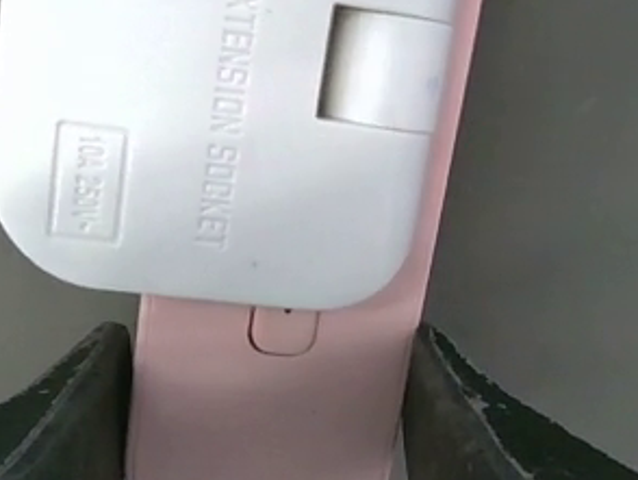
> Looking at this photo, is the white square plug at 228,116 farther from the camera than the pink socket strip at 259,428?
no
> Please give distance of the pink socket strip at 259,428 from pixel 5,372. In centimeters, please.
5.4 centimeters
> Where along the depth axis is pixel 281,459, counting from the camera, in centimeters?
13.6 centimeters
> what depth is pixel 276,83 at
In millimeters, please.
109 millimeters
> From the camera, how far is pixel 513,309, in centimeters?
16.9 centimeters
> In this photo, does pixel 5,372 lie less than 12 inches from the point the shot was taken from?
yes
